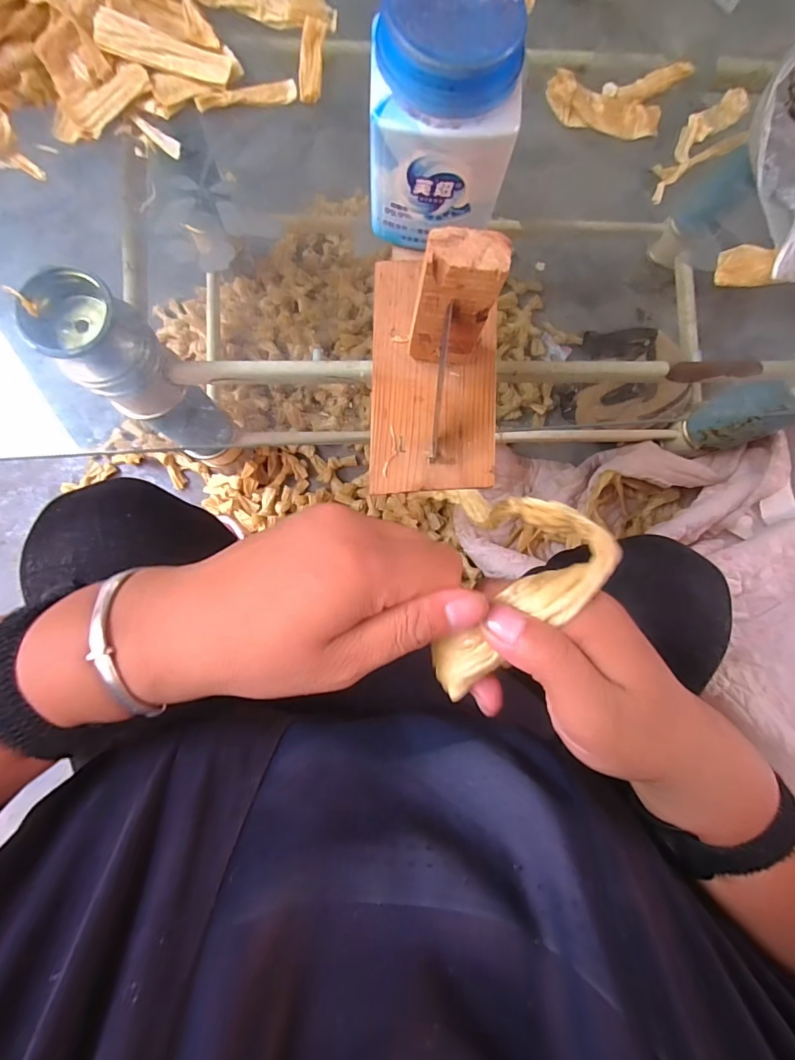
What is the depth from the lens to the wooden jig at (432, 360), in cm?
26.7
